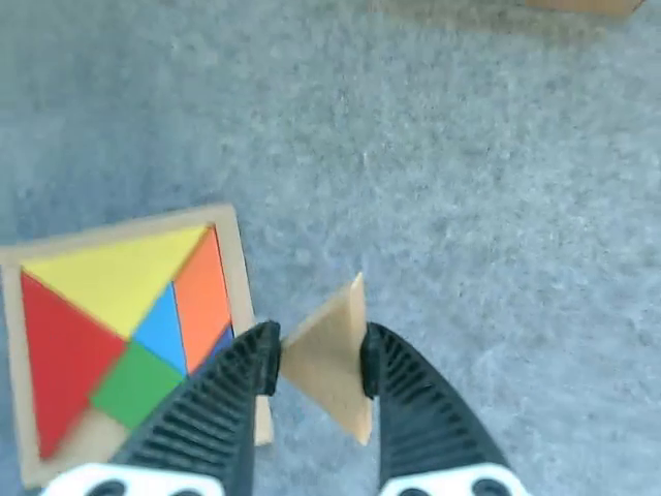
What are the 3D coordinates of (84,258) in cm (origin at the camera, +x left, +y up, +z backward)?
(13.1, -0.5, -23.7)

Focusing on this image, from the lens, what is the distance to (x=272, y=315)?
0.780 feet

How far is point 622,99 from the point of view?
251mm

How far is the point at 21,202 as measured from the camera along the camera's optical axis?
25.2cm

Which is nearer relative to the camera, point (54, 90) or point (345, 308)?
point (345, 308)

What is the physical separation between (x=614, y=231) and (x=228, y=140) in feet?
0.684

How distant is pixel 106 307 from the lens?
9.13 inches

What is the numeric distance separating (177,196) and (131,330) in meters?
0.072

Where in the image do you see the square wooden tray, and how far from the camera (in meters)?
(244, 272), 0.235 meters

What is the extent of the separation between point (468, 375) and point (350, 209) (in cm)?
10.3

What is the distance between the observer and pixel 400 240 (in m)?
0.243

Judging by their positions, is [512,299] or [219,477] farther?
[512,299]

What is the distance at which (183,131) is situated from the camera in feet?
0.839

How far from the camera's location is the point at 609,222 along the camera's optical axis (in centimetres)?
24.2

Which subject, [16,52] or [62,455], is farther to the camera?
[16,52]

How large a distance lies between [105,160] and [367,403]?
0.689ft

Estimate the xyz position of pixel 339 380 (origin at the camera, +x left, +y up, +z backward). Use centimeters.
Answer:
(0.1, -3.4, -12.1)

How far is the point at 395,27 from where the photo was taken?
0.855 feet
